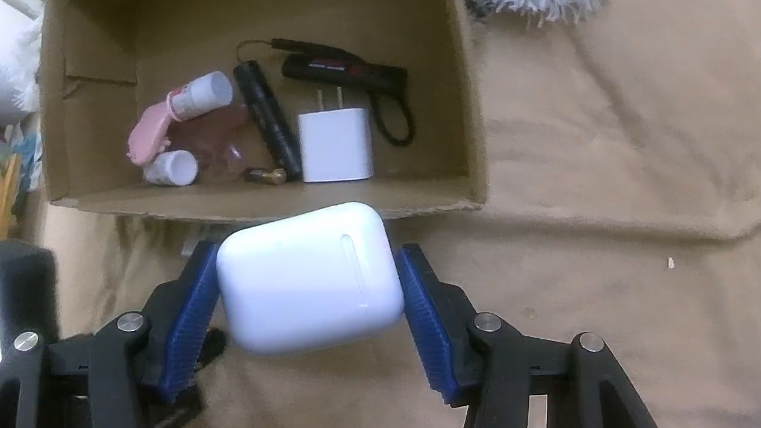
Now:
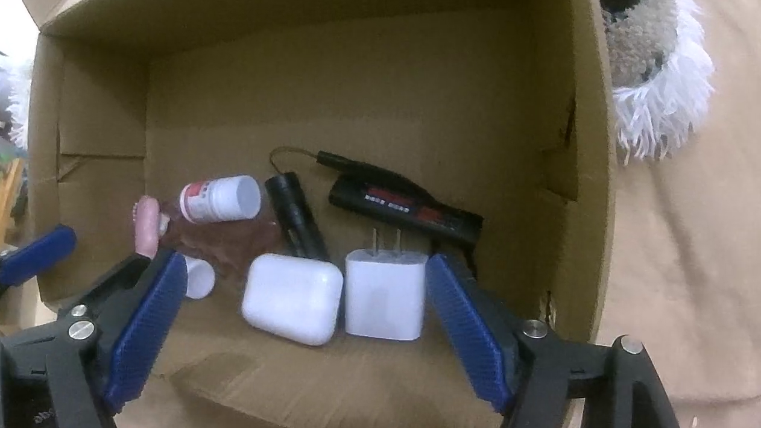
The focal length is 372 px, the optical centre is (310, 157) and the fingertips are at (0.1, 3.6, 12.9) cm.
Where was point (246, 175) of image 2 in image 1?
[217, 71]
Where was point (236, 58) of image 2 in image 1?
out of view
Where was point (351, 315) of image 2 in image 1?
[306, 164]
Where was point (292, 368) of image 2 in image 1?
[267, 215]
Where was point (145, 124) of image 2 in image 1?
[136, 57]
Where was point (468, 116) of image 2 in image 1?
out of view
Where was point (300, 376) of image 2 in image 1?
[273, 218]
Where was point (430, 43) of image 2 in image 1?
out of view
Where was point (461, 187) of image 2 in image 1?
[386, 51]
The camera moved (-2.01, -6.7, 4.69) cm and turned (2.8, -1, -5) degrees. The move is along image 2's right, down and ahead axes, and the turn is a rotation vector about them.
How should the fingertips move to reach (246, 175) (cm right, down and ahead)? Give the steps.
Same point in image 1: (217, 71)
Lens distortion: small
Corrected for the turn = (217, 71) rotated by (-2.8, 1, 5) degrees = (232, 83)
Parallax in y = 83 - 175 = -92 px
Pixels from centre = 83 - 157 = -74 px
Depth = (focal length * move down - pixels from centre * move ahead) / parallax = (372 * (-6.7) - (-74) * 4.69) / (-92) = (-2492.4 - (-347.06)) / (-92) = -2145.34 / (-92) = 23.3 cm
Right of the camera = (x - centre x) * depth / focal length = (246 - 310) * 23.3 / 372 = -4.0 cm
Down from the camera = (y - centre y) * depth / focal length = (175 - 157) * 23.3 / 372 = 1.1 cm
From the fingertips = (right, down, depth) - fingertips = (-4.0, 1.1, 23.3) - (0.1, 3.6, 12.9) = (-4.1, -2.5, 10.4) cm
If I closed now, would that point be between the fingertips? no
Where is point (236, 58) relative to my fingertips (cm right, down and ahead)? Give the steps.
Same point in image 1: out of view, so can't triangulate
Depth: about 24.0 cm
Right of the camera: about -5.0 cm
Down from the camera: about -6.6 cm
From the fingertips = (right, down, depth) - fingertips = (-5.0, -6.6, 24.0) - (0.1, 3.6, 12.9) = (-5.1, -10.2, 11.1) cm
If I closed now, would that point be between the fingertips? no
